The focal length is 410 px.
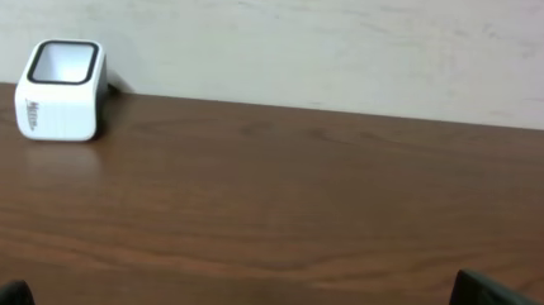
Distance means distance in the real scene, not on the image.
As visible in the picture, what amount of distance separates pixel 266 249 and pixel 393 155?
0.806 ft

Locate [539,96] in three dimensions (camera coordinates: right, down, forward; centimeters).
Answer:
(37.6, -7.8, 61.6)

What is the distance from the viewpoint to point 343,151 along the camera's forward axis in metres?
0.514

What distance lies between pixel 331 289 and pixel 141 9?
16.83 inches

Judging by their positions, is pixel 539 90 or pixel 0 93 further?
pixel 539 90

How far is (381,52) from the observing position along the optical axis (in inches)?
22.71

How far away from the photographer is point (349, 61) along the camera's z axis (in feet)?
1.907

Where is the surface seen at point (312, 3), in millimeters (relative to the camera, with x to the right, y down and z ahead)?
(51, -193, 542)

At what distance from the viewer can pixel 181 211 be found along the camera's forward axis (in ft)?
1.237

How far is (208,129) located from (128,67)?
16.1 cm

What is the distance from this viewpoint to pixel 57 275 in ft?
0.966

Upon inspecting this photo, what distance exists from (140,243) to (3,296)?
0.873 feet

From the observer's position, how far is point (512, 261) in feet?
1.228

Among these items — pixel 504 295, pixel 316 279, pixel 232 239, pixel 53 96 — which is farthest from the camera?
pixel 53 96

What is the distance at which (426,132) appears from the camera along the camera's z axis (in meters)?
0.589

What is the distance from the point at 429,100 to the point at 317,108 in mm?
159

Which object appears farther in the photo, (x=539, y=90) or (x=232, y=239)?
(x=539, y=90)

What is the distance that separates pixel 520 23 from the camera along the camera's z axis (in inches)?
22.26

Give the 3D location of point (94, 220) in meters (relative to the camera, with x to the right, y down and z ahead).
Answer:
(-0.158, 0.061, 0.351)

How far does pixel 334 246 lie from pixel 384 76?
315 mm

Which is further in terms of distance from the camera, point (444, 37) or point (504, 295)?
point (444, 37)

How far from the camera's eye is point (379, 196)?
0.437m

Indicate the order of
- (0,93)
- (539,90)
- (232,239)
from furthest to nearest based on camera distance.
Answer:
1. (539,90)
2. (0,93)
3. (232,239)
